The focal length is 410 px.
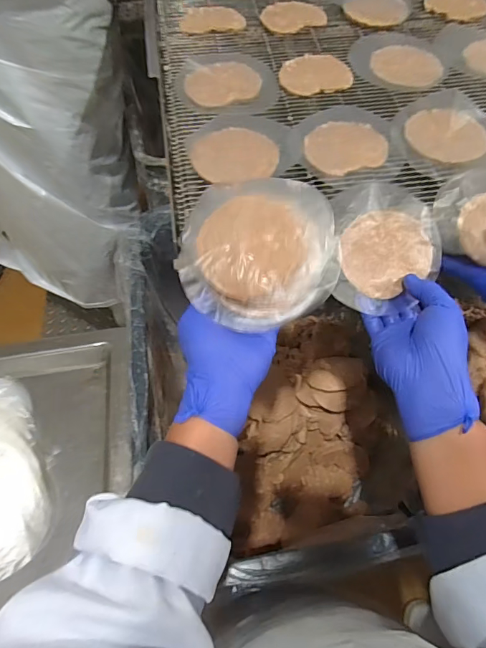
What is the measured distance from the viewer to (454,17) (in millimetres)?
549

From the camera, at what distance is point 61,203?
0.771 m

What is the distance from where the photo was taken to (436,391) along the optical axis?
0.965ft

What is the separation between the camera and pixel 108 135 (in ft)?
2.511

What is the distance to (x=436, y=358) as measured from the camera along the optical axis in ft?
0.974

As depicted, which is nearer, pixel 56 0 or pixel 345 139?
pixel 345 139

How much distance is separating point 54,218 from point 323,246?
632 mm

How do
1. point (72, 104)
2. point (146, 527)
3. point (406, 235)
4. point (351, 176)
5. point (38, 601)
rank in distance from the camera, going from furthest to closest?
point (72, 104)
point (351, 176)
point (406, 235)
point (146, 527)
point (38, 601)

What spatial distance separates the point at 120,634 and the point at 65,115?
70.9cm

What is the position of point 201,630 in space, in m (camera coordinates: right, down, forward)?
(-0.026, 0.197, 0.259)

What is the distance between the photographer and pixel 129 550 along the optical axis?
0.257 m

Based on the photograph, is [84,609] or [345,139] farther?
[345,139]

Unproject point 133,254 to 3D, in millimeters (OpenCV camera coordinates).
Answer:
(-157, -101, 602)

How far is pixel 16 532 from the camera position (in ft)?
1.404

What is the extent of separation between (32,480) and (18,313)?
148.7 cm

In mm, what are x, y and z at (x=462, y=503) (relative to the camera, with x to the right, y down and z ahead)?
(156, 127, 279)

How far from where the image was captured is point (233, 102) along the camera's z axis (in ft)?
1.558

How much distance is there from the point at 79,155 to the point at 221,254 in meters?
0.519

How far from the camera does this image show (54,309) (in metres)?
1.240

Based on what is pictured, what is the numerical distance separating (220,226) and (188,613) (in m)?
0.281

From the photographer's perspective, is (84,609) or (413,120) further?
(413,120)

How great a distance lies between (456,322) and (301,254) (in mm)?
134

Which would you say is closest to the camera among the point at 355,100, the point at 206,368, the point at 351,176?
the point at 206,368
